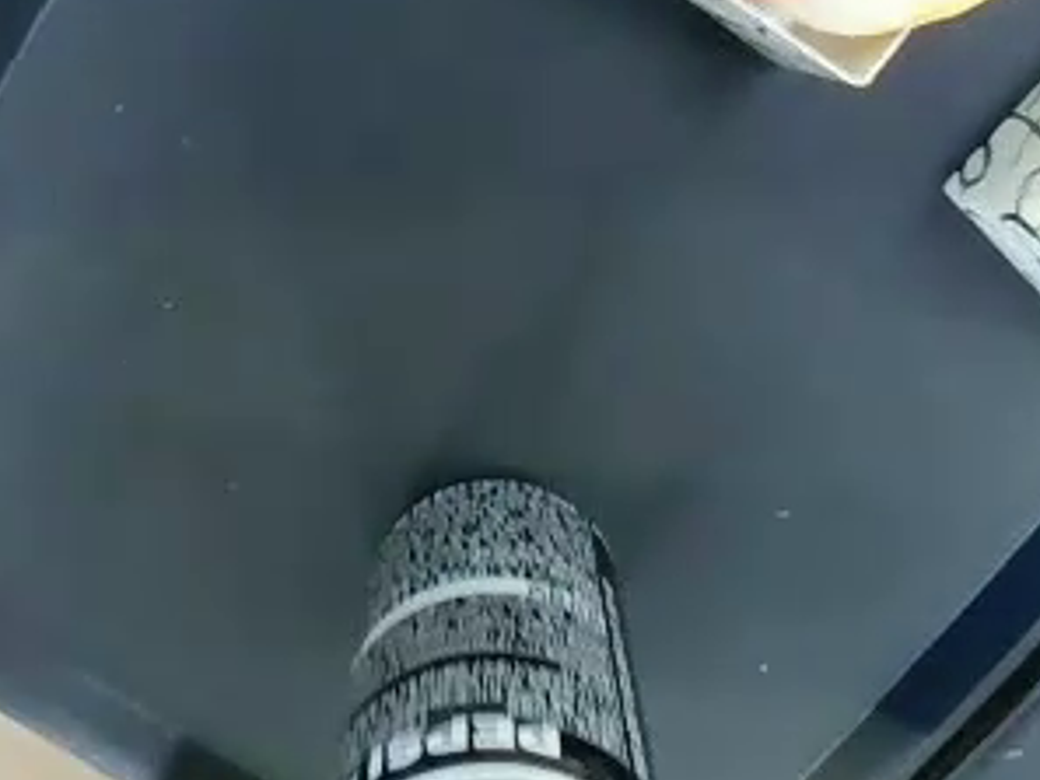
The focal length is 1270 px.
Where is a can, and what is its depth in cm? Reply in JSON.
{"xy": [491, 757], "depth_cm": 16.1}
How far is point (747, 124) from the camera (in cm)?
23.2
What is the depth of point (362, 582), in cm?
27.5
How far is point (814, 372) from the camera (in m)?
0.253
